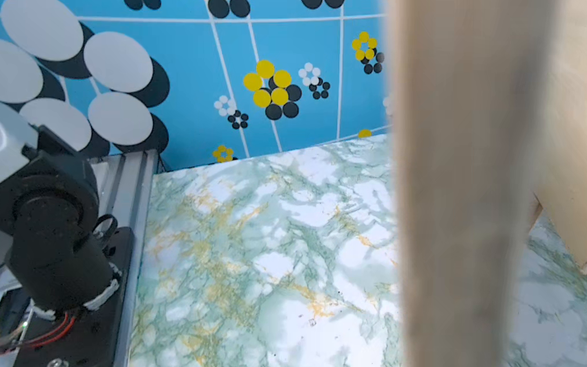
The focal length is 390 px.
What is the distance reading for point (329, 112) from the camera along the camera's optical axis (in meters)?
0.734

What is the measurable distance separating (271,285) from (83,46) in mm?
415

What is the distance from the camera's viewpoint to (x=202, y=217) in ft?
1.853

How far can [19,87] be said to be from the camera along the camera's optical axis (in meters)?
0.668

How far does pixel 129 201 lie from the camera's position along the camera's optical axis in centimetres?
61.6

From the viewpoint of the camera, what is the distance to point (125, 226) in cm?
55.1

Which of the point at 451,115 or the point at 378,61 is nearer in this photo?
the point at 451,115

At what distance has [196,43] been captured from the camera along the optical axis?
66.4 centimetres

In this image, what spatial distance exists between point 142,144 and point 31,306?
31.3 centimetres

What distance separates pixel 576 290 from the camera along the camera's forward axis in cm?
35.0

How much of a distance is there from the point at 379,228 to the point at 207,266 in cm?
20.2

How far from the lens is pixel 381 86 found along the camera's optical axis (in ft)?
2.385

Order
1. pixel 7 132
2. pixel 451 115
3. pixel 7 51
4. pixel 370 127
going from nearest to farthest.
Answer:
pixel 451 115 → pixel 7 132 → pixel 7 51 → pixel 370 127

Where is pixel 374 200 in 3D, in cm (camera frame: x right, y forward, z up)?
(11.7, 54.3, -2.0)

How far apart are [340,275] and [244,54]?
15.22 inches

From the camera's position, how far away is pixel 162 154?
72.9 cm

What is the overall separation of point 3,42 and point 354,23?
452 millimetres

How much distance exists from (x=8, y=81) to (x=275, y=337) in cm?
49.9

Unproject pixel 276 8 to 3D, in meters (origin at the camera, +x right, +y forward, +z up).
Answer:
(-0.013, 0.655, 0.245)

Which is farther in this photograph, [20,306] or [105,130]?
[105,130]

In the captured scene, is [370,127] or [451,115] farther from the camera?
[370,127]

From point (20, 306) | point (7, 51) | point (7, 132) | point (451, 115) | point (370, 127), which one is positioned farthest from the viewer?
point (370, 127)

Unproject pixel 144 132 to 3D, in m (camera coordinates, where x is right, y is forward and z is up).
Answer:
(-0.209, 0.710, 0.069)
